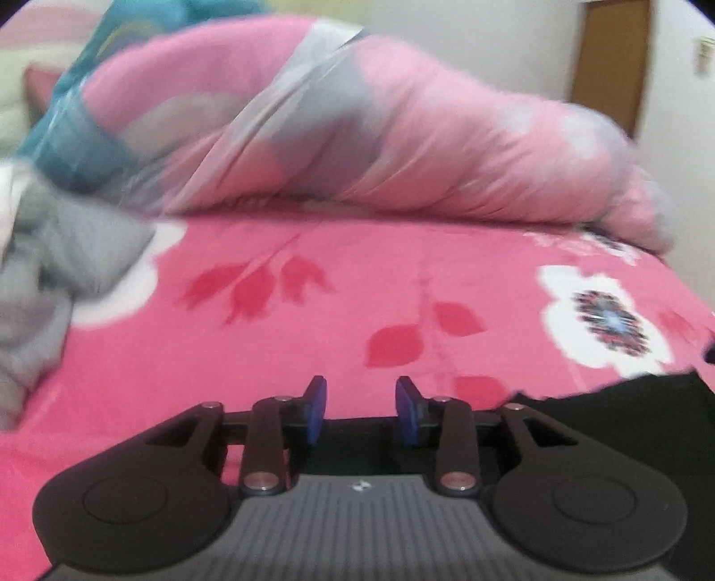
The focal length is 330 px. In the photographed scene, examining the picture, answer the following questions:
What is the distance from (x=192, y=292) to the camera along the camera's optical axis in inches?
9.59

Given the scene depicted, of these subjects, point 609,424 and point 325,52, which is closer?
point 609,424

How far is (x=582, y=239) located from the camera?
0.511m

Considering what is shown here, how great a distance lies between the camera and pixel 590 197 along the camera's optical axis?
0.519m

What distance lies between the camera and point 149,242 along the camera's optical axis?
0.959ft

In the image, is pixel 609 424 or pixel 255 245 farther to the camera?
pixel 255 245

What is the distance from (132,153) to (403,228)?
1.160ft

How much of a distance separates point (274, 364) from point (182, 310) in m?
0.090

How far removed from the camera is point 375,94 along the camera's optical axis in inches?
12.92

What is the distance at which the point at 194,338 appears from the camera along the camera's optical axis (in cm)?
20.5

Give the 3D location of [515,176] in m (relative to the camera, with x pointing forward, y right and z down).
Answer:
(0.426, 0.226, -0.194)

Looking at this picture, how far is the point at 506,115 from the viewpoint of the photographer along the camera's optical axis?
0.407 meters

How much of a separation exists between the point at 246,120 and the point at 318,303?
0.225m

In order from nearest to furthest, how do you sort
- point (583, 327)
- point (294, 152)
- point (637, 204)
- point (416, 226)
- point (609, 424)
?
point (609, 424), point (583, 327), point (294, 152), point (416, 226), point (637, 204)

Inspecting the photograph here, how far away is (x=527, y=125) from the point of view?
41.7cm

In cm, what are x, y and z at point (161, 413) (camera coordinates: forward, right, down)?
(15.2, -10.8, 5.6)

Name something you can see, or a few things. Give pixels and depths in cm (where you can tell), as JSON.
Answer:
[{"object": "black garment", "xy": [634, 406], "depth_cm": 20.0}, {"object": "pink flowered bedsheet", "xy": [313, 339], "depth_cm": 22.7}, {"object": "teal cloth", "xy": [76, 134]}, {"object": "brown door", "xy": [612, 62]}, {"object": "crumpled grey garment", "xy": [49, 277]}]

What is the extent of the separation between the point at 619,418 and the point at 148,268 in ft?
1.361
